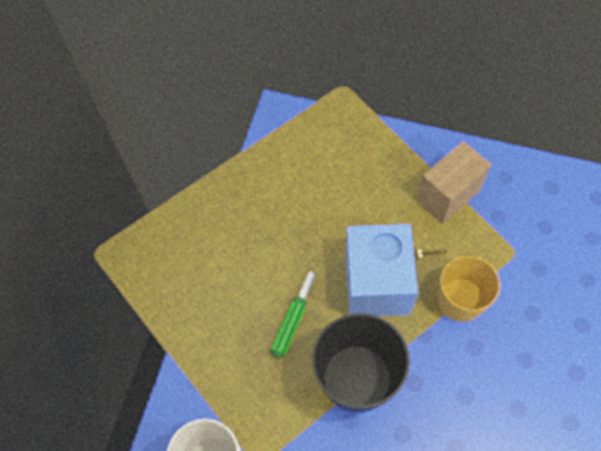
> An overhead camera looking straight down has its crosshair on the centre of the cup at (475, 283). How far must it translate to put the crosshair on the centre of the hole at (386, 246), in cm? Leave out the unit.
10
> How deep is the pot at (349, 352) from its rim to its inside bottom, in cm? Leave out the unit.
7
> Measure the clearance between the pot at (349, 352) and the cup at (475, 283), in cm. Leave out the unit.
8
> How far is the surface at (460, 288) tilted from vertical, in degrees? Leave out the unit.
89
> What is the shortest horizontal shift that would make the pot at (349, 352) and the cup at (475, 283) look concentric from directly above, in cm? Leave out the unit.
16
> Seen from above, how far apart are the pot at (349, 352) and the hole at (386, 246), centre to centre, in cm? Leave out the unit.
14
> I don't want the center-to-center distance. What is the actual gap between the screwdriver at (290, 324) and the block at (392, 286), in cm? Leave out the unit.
4
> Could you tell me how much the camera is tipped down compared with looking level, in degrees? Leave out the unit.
62
